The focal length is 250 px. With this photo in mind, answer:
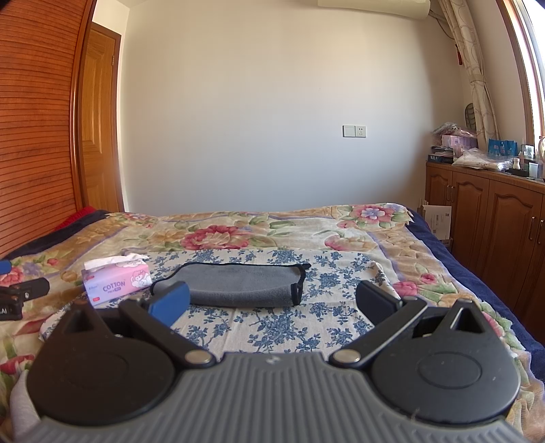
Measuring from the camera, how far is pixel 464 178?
3.801ft

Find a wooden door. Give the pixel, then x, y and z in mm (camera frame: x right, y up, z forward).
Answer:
[99, 129], at (-1412, 757, 1578)

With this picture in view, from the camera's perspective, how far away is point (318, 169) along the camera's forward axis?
70.53 inches

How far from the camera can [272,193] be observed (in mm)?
1877

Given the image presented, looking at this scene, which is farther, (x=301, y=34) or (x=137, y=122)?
(x=137, y=122)

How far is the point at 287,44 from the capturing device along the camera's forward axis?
1.532m

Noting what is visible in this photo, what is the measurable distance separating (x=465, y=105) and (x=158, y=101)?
2.535 metres

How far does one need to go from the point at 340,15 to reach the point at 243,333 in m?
2.135

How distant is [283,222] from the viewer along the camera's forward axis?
102.1cm

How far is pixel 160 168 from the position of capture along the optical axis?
1908 millimetres

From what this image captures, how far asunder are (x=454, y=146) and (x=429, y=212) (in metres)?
0.495

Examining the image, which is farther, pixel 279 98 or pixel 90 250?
pixel 279 98

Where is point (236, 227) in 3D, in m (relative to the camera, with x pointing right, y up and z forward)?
(-0.146, -0.017, 0.990)

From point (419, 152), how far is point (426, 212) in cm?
49.9

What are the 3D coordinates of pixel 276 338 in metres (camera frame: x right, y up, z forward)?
(0.003, -0.174, 0.355)

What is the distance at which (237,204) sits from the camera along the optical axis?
1.933 meters

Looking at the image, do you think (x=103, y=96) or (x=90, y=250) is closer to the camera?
(x=90, y=250)

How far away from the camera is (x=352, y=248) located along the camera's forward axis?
0.736 meters
